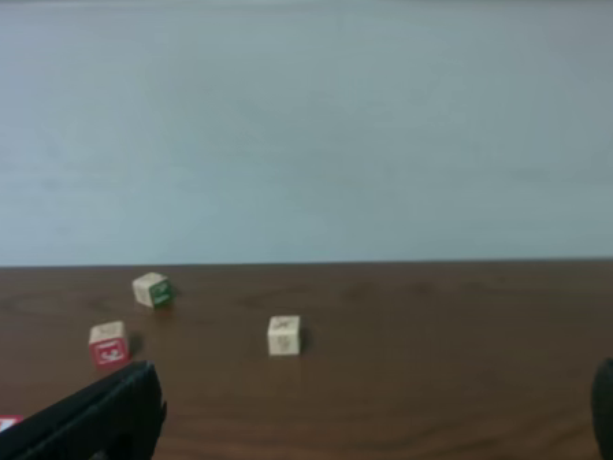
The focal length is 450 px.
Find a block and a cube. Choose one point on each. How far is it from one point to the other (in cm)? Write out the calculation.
Block: pixel (283, 330), depth ≈ 46.2 cm
Cube: pixel (152, 290), depth ≈ 54.4 cm
Difference in the image plane ≈ 18.0 cm
Depth difference = 54.4 − 46.2 = 8.2 cm
Straight-line distance = √(difference in the image plane² + depth difference²) = √(18.0² + 8.2²) = 19.8 cm
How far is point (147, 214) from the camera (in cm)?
64.8
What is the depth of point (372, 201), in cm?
63.9
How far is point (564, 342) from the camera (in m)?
0.484
